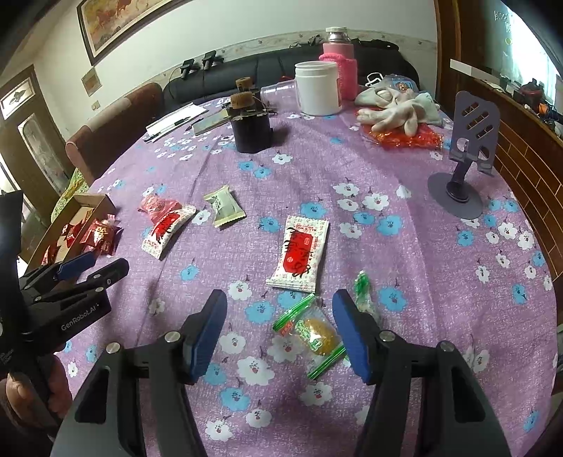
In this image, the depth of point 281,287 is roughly 17.1 cm.
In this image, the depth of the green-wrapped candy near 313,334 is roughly 12.8 cm.
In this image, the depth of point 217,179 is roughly 28.3 cm.
